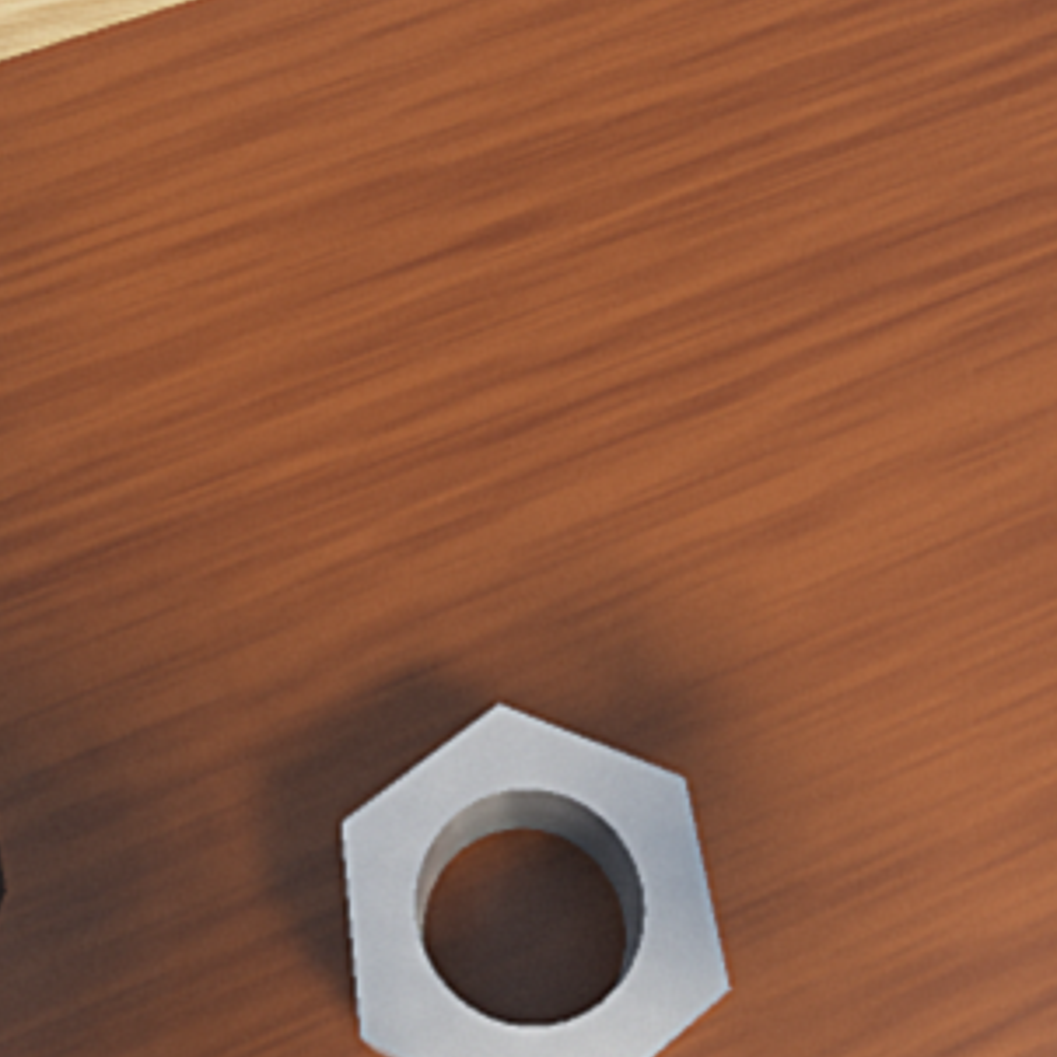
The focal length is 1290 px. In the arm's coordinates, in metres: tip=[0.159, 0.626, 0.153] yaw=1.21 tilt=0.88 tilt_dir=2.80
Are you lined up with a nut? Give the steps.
Nut: at (586, 813)
Where the gripper would land if it went straight down: (546, 936)
Error right in the image ≈ 0.005 m
Error up in the image ≈ 0.010 m
Image right, in the arm's axes = (cos(yaw), sin(yaw)) = (cos(1.21), sin(1.21)) = (0.353, 0.936)
Image up, in the arm's axes = (-sin(yaw), cos(yaw)) = (-0.936, 0.353)
Move = error right × image right + error up × image up = 0.005 × (0.353, 0.936) + 0.010 × (-0.936, 0.353) = (-0.008, 0.008) m
New position = tip + move = (0.159, 0.626) + (-0.008, 0.008) = (0.151, 0.634) m
Distance to move = √((-0.008)² + 0.008²) = 0.011 m
Lined up (within 0.02 m)? 0.011 < 0.02, so yes
